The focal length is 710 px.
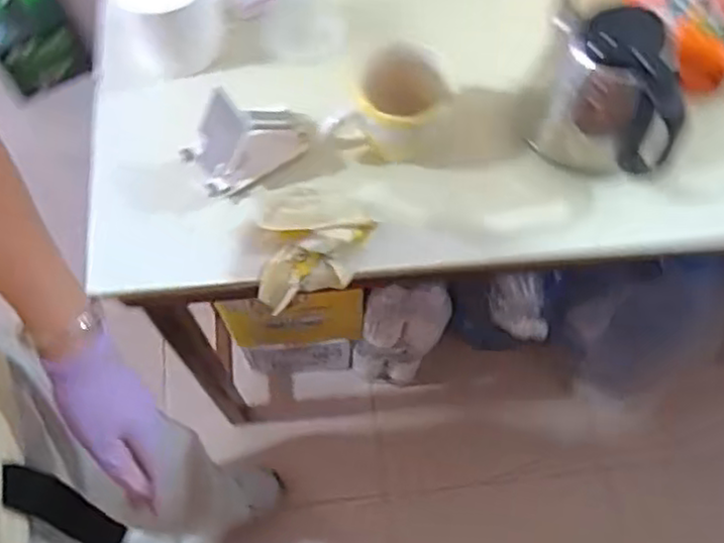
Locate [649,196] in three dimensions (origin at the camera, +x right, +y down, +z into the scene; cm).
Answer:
(28.5, -7.5, 72.5)

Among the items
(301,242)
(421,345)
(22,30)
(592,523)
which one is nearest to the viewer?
(301,242)

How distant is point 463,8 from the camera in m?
0.88

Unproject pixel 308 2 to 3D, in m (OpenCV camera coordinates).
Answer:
(-0.062, -0.309, 0.814)

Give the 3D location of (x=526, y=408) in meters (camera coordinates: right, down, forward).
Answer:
(0.312, 0.260, 1.374)

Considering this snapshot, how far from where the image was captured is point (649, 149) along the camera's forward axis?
2.230 feet

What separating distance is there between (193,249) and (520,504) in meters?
0.83

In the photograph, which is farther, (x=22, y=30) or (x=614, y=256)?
(x=22, y=30)

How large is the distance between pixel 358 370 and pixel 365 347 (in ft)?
0.61

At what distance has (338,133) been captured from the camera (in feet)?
2.36

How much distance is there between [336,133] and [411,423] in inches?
31.02

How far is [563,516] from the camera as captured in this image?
1.28 metres

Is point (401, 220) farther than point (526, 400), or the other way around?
point (526, 400)

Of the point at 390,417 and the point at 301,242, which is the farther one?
the point at 390,417

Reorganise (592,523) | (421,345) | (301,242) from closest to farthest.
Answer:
1. (301,242)
2. (421,345)
3. (592,523)

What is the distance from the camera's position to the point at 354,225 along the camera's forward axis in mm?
692

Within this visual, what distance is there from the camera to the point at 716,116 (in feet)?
2.48

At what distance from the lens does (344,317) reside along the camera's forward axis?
3.613 feet

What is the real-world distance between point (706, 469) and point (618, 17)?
3.103 ft

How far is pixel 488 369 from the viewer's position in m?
1.40

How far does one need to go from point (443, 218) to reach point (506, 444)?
75.3 centimetres

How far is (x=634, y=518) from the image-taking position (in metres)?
1.26

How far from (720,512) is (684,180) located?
76.8cm
